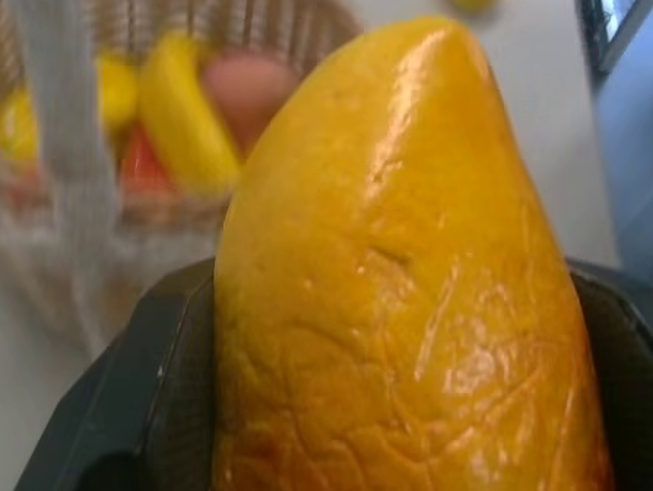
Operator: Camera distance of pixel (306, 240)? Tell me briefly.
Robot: The distance between the lens and pixel (306, 240) is 7.0 cm.
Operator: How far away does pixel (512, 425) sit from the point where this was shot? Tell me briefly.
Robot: Pixel (512, 425) is at a depth of 6.1 cm.
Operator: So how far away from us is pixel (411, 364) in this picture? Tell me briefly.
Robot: Measured from the camera, pixel (411, 364) is 6.2 cm away.
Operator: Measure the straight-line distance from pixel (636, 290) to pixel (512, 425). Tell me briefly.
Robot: A string stretched from pixel (636, 290) to pixel (512, 425) would measure 2.8 cm.
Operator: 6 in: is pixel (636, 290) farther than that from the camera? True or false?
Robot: False
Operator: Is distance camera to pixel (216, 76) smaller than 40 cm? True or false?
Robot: True
